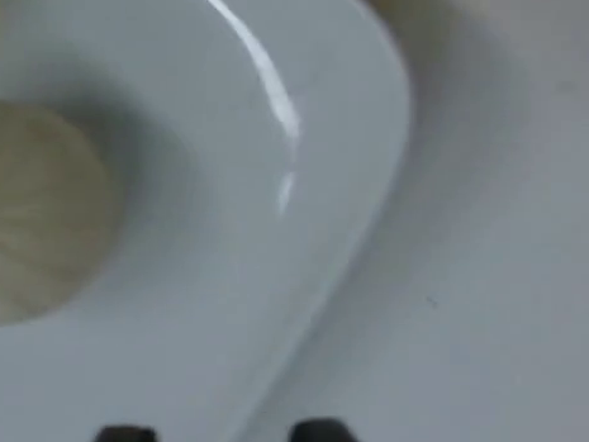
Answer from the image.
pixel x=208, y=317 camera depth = 10.5 inches
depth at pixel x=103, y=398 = 10.6 inches
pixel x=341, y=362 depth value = 10.5 inches
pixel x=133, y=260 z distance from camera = 10.5 inches
